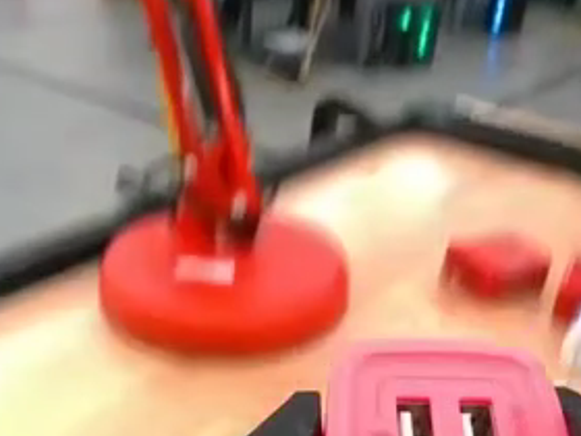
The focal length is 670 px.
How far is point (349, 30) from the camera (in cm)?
492.9
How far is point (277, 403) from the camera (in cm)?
32.8
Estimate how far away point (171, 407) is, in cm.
31.5
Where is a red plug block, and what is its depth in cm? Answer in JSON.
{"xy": [499, 264], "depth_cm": 42.7}
